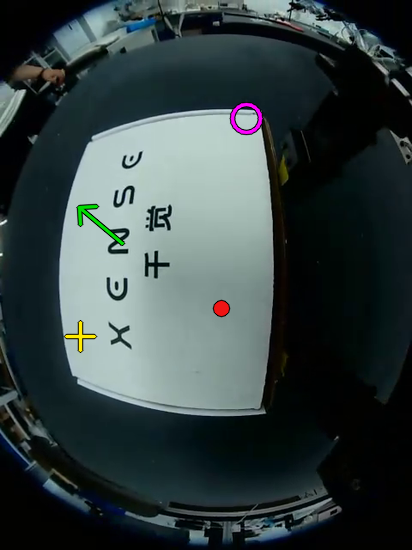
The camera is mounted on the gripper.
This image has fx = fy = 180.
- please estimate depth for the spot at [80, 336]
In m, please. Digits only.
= 0.091
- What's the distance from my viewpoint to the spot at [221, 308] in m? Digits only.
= 0.084
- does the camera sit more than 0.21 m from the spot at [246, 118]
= No
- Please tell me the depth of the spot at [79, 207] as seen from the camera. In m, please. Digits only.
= 0.096
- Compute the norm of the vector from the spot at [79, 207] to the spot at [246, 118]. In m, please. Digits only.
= 0.130
